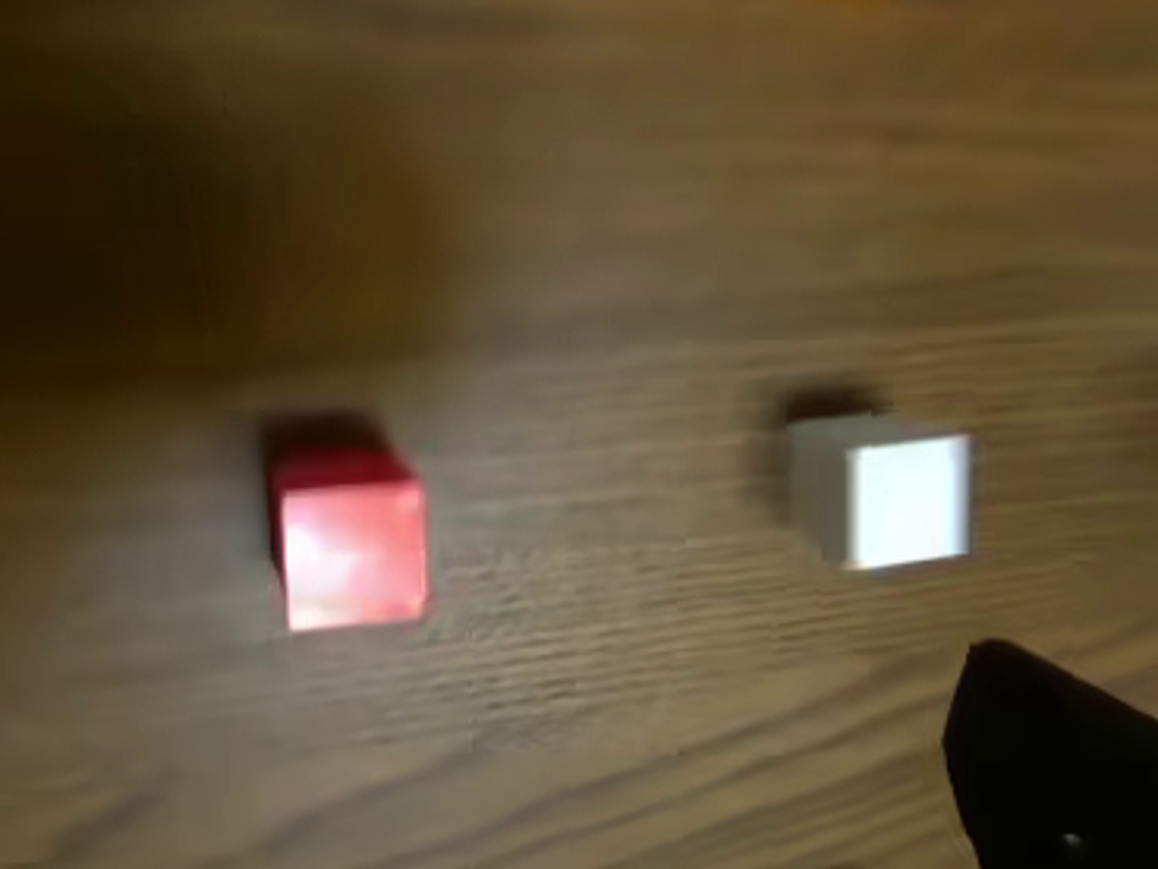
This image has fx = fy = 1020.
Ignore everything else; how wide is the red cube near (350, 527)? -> approximately 2.6 centimetres
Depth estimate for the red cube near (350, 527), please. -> approximately 17.9 centimetres
